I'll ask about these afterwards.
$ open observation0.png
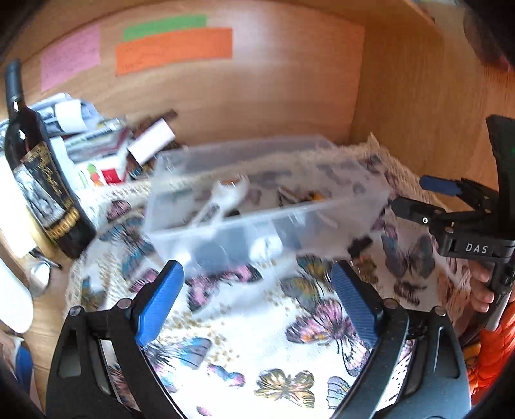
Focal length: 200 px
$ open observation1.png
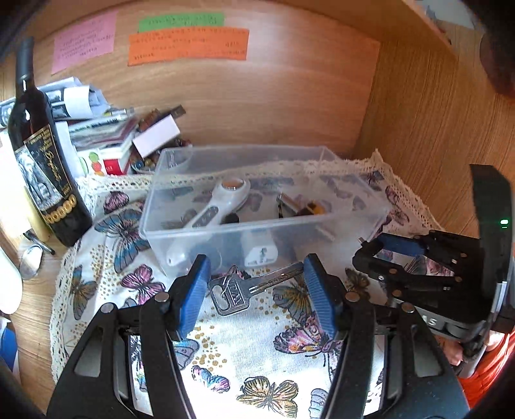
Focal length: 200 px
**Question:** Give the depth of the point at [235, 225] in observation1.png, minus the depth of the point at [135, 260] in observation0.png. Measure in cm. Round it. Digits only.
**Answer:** -4

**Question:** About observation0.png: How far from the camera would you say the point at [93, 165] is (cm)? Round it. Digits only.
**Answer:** 20

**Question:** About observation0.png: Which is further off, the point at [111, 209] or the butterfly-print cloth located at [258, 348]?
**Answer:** point at [111, 209]

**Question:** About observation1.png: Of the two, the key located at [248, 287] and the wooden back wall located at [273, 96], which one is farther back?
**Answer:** wooden back wall

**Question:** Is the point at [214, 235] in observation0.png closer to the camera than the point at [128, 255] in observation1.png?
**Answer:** Yep.

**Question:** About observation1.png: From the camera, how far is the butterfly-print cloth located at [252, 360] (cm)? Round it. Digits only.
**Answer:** 13

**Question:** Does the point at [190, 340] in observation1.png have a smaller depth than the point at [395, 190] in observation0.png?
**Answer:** Yep.

